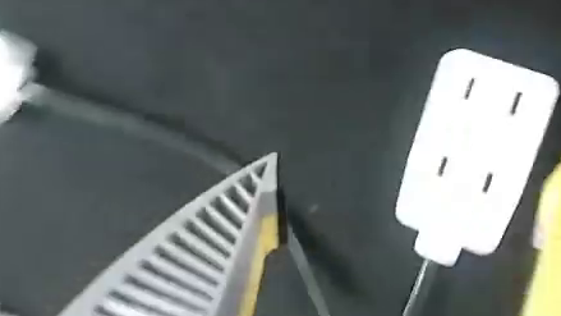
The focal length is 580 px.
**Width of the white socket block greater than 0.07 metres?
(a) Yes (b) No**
b

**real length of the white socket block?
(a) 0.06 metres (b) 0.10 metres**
a

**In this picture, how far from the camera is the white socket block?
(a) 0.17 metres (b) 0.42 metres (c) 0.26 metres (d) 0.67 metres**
a

